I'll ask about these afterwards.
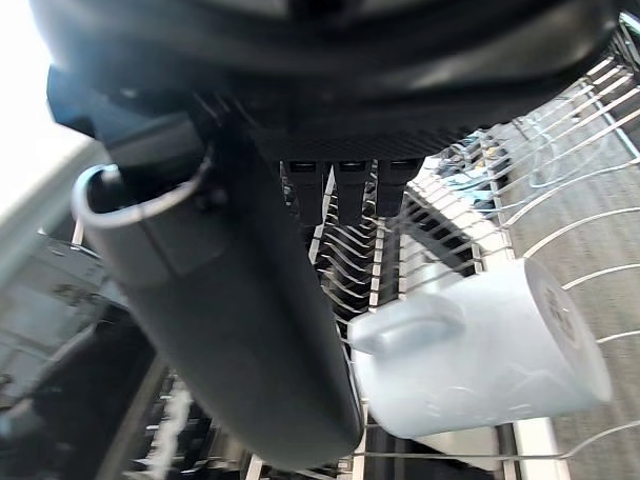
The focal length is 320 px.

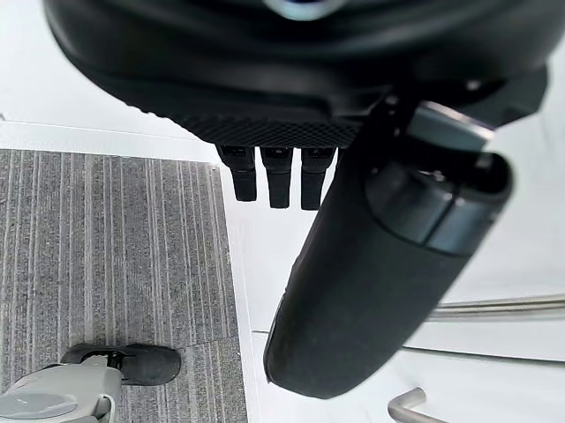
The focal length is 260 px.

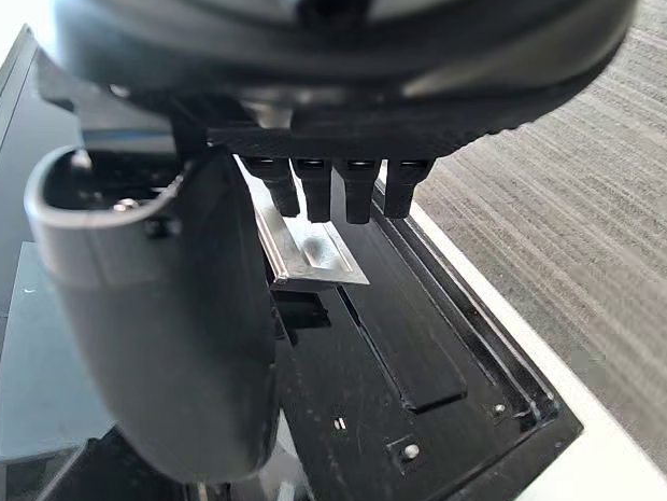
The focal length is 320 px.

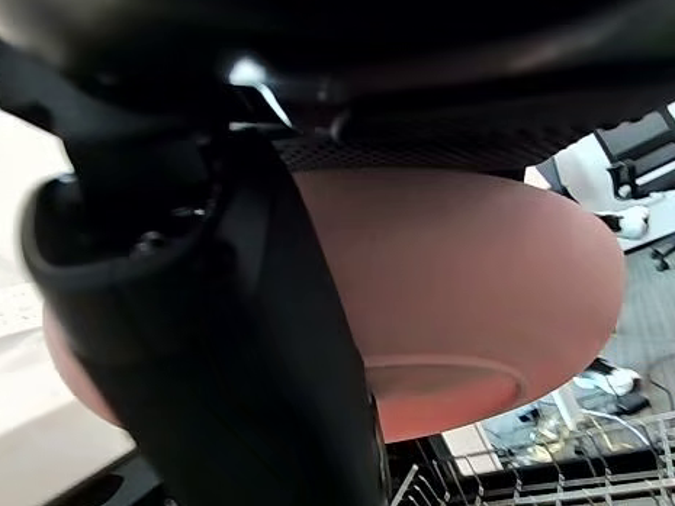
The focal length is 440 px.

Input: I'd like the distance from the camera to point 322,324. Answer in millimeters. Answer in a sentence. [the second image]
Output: From where the picture was taken, point 322,324 is about 65 millimetres away.
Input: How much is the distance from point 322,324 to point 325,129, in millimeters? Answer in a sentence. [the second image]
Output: The actual distance between point 322,324 and point 325,129 is close to 49 millimetres.
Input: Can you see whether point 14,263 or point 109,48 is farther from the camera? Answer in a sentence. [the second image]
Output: Of point 14,263 and point 109,48, the camera is farther from point 14,263.
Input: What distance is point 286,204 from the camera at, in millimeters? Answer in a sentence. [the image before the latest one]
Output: The camera's distance to point 286,204 comes out to 150 millimetres.
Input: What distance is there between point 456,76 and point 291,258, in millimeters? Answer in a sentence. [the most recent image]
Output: From point 456,76 to point 291,258 it is 30 millimetres.
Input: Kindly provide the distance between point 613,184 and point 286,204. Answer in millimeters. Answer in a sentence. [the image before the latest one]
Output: A straight line from point 613,184 to point 286,204 would be 643 millimetres long.
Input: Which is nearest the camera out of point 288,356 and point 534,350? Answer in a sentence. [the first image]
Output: Of point 288,356 and point 534,350, nearest the camera position is point 288,356.
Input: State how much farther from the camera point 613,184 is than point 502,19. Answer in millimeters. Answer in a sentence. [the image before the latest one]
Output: The depth gap between point 502,19 and the farther point 613,184 is 504 millimetres.
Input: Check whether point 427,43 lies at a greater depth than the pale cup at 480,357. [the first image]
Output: nope
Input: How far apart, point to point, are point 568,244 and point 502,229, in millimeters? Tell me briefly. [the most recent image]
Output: Straight-line distance, point 568,244 to point 502,229: 17 millimetres.
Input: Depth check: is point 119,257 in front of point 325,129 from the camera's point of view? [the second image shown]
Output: nope
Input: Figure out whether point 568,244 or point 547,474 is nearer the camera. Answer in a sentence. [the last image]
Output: Between point 547,474 and point 568,244, the lens is nearest to point 568,244.
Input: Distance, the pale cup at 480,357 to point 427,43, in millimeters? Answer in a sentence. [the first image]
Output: The pale cup at 480,357 and point 427,43 are 174 millimetres apart.
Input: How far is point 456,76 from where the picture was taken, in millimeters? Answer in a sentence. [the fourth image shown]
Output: Point 456,76 lies at roughly 50 millimetres from the camera.
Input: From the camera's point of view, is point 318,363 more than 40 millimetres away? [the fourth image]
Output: yep
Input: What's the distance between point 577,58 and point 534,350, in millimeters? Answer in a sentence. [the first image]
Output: A string stretched from point 577,58 to point 534,350 would measure 159 millimetres.
